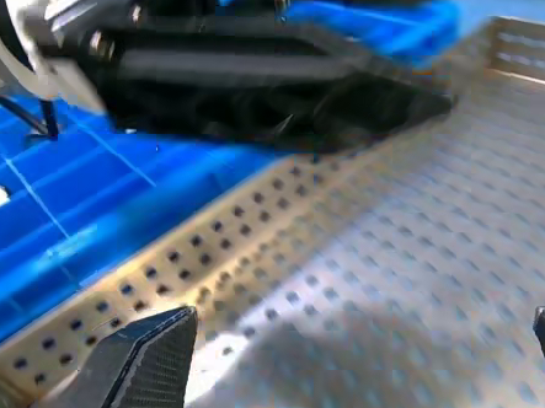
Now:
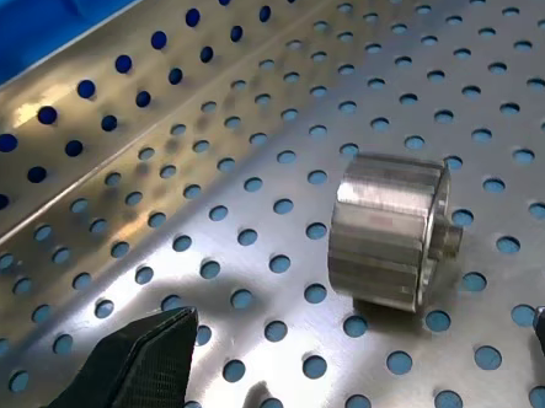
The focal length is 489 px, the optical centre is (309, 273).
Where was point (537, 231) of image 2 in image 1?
[477, 297]
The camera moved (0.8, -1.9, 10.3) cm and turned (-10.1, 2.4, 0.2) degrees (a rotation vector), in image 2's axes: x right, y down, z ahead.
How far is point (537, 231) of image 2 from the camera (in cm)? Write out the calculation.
Same point in image 1: (477, 297)
Lens distortion: small
Corrected for the turn = (477, 297) rotated by (10.1, -2.4, -0.2) degrees = (455, 210)
Shift in x = 455 - 537 = -82 px
Pixels from centre = 455 - 309 = 146 px
Depth = (focal length × move right - pixels from centre × move ahead) / shift = (489 × 0.8 - 146 × 10.3) / (-82) = (391.2 - 1503.8) / (-82) = -1112.6 / (-82) = 13.6 cm
